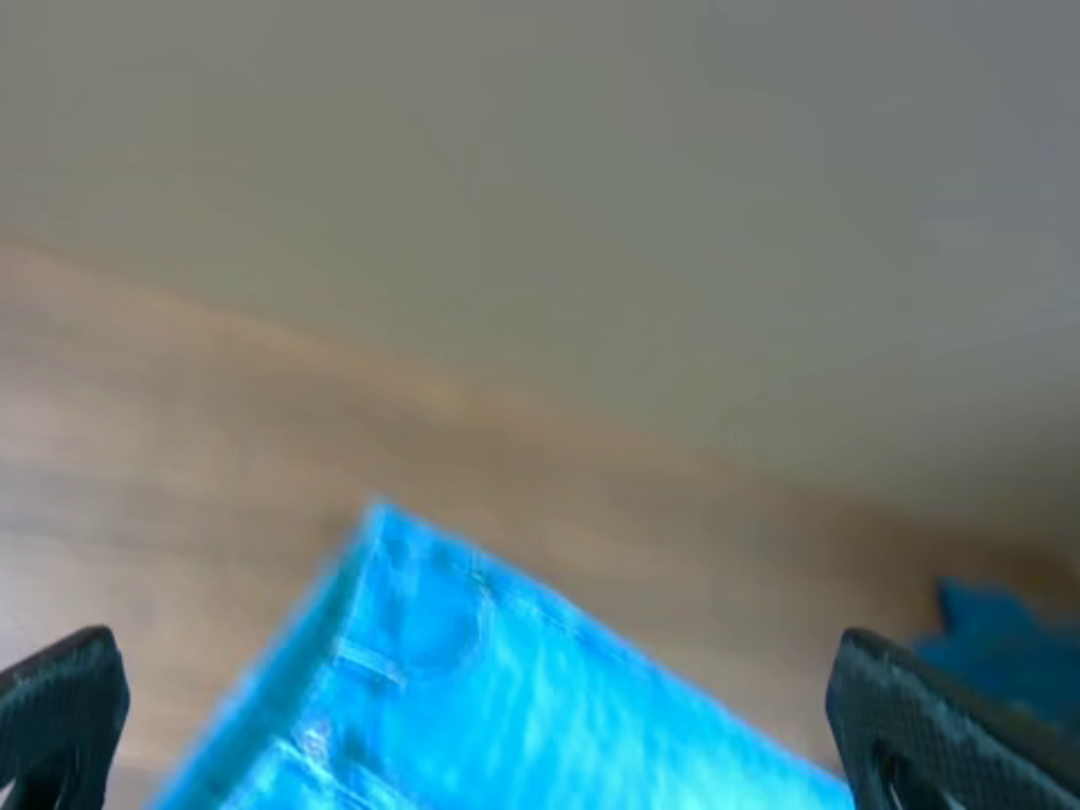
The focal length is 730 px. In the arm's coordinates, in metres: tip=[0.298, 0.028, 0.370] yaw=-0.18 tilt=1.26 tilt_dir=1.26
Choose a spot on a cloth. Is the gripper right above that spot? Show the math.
Cloth: at (444, 694)
Spot straight below the gripper: below the image
Gap right in the image: about 0.132 m
Gap up in the image: about 0.168 m
Image right, in the arm's axes = (cos(yaw), sin(yaw)) = (cos(-0.18), sin(-0.18)) = (0.984, -0.179)
Image up, in the arm's axes = (-sin(yaw), cos(yaw)) = (0.179, 0.984)
Move = gap right * image right + gap up * image up = 0.132 * (0.984, -0.179) + 0.168 * (0.179, 0.984) = (0.160, 0.142) m
New position = tip + move = (0.298, 0.028) + (0.160, 0.142) = (0.458, 0.170) m
Distance to move = sqrt(0.160^2 + 0.142^2) = 0.214 m
Lined up (within 0.02 m)? 0.214 >= 0.02, so no
